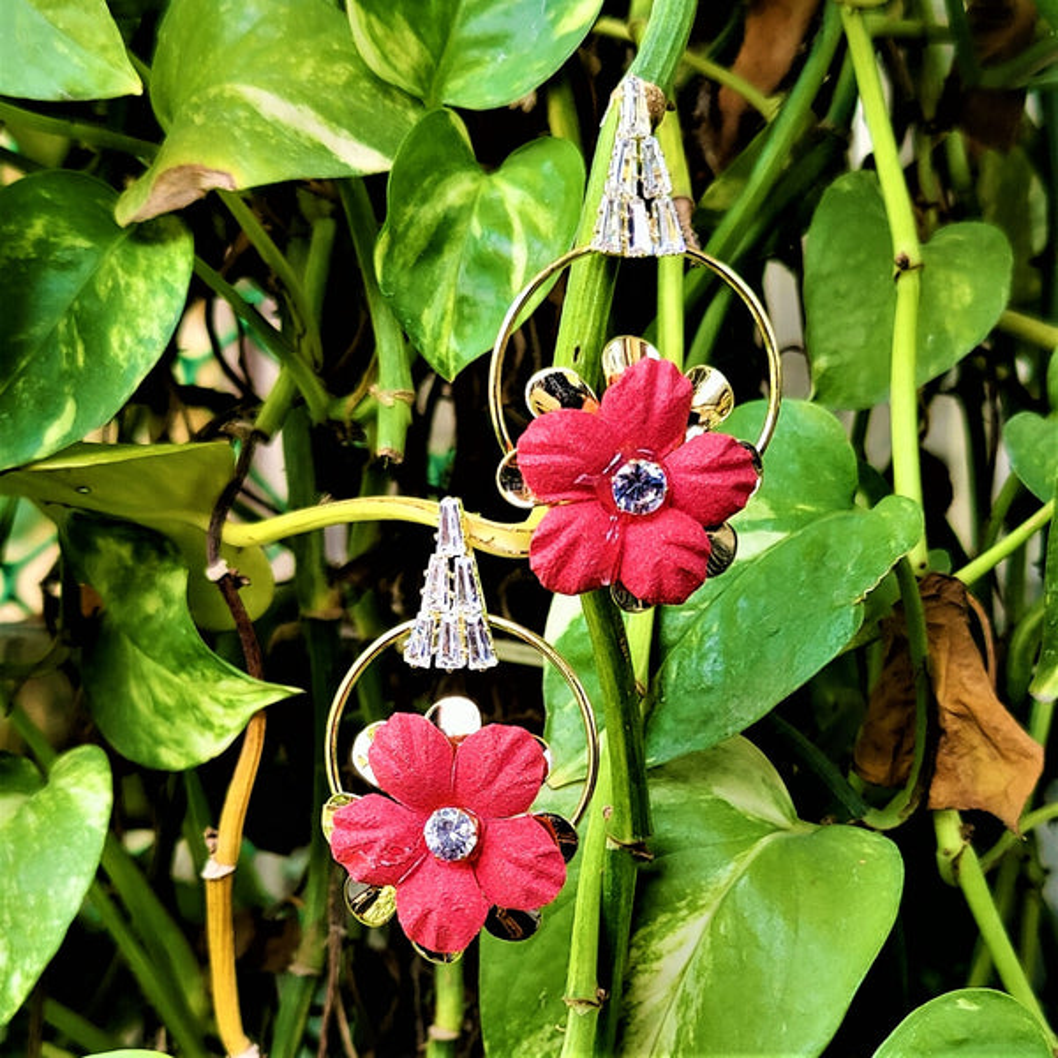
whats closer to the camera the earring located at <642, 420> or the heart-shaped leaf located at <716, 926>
the earring
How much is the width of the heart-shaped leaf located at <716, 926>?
4.4 centimeters
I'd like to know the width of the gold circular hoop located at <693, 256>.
3.5 centimeters
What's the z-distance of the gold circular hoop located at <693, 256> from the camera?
22.5 centimeters
